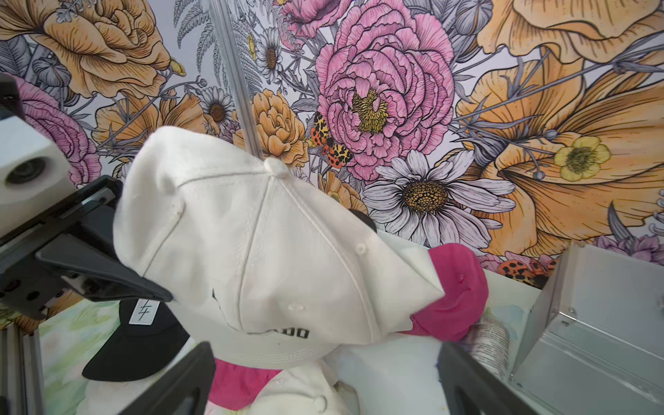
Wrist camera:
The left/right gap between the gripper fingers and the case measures 0.30m right.
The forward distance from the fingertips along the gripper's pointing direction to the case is 0.10m.
